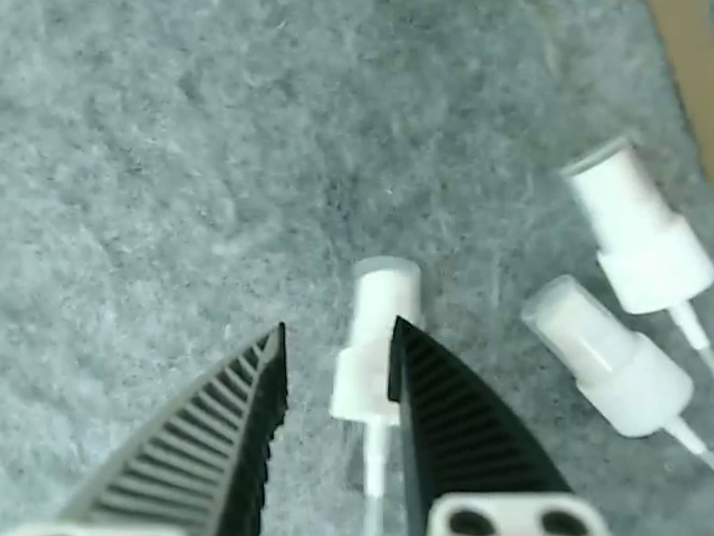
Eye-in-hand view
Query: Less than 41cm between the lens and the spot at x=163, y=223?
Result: Yes.
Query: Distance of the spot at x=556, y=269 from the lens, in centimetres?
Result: ~15.6cm.
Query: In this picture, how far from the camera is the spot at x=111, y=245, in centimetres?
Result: ~16.7cm.
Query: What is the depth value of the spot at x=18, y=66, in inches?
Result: ~6.6in.
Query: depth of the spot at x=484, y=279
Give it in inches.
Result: ~6.2in.
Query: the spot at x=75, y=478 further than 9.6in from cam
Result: No.
